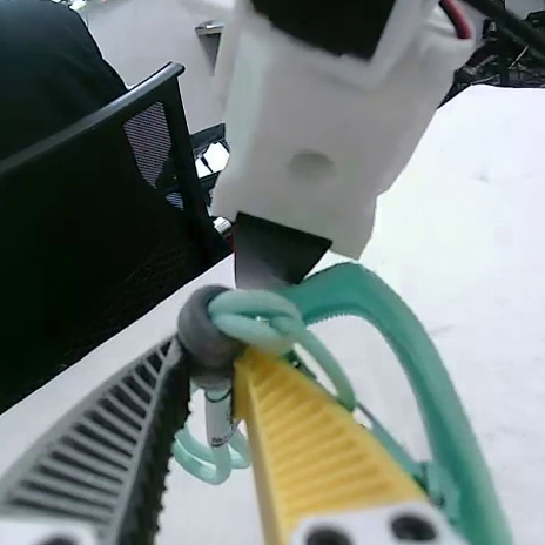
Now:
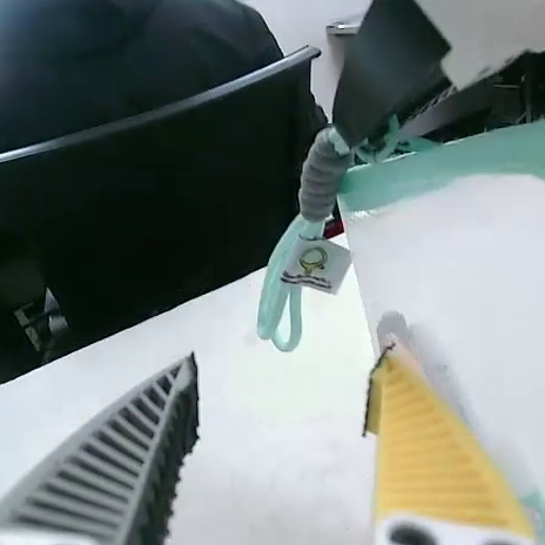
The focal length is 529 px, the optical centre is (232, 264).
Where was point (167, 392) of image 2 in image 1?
on the gripper
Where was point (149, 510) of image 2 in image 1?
on the gripper
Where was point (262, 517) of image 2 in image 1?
out of view
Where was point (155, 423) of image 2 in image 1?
on the gripper
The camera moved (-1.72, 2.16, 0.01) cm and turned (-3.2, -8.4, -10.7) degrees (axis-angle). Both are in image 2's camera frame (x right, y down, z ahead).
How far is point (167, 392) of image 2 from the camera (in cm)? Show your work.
Same point in image 1: it moves with the camera, so can't triangulate
Estimated depth ≈ 10.9 cm
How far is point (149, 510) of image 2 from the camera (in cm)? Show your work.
Same point in image 1: it moves with the camera, so can't triangulate
Estimated depth ≈ 8.6 cm
